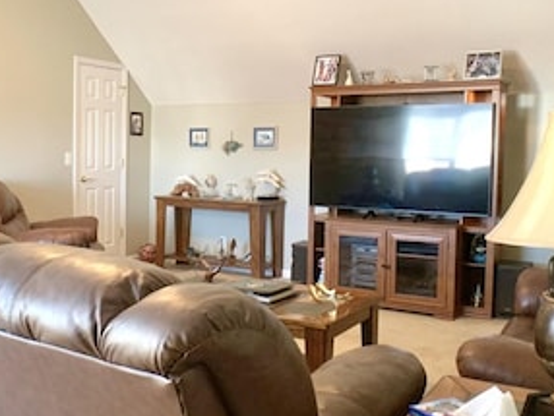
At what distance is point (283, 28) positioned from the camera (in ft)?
18.8

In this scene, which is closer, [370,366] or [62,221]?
[370,366]

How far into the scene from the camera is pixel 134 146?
23.3 ft

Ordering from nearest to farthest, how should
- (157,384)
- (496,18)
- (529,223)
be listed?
(157,384) → (529,223) → (496,18)

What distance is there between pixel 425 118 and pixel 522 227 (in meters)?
3.93

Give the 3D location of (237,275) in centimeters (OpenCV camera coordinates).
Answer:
(-40, 65, 647)

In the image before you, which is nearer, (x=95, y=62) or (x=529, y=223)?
(x=529, y=223)

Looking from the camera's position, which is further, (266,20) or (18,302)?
(266,20)

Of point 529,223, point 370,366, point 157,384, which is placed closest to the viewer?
point 157,384

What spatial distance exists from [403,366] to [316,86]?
389 centimetres

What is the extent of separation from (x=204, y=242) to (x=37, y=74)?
7.84ft

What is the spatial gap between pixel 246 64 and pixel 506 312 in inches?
122

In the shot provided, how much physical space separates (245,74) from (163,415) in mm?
5459

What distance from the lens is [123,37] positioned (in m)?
6.56

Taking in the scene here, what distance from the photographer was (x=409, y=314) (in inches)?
205

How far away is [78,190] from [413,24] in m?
3.41

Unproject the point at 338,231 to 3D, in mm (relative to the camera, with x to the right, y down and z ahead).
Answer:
(477, 187, 5496)

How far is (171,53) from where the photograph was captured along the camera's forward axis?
652cm

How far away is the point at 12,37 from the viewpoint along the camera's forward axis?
5.66m

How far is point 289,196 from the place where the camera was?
6.55m

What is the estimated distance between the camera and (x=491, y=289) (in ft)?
16.7

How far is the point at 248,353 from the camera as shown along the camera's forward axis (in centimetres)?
125

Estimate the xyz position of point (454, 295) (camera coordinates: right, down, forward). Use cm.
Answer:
(128, 64, 508)
